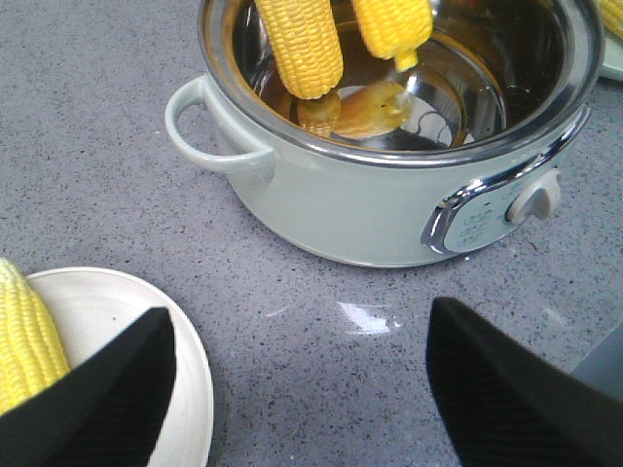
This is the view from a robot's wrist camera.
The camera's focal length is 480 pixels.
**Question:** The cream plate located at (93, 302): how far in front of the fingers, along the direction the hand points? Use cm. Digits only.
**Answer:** 18.7

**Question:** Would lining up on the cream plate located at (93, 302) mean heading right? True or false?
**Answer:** false

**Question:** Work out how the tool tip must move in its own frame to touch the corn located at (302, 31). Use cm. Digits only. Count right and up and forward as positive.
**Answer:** (0.5, 6.7, 23.7)

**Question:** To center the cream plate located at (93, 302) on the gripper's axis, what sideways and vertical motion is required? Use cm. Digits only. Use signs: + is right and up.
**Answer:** (-13.8, -10.5)

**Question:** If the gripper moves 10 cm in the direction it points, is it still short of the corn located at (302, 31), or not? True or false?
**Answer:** true

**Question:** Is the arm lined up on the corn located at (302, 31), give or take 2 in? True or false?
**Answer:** false

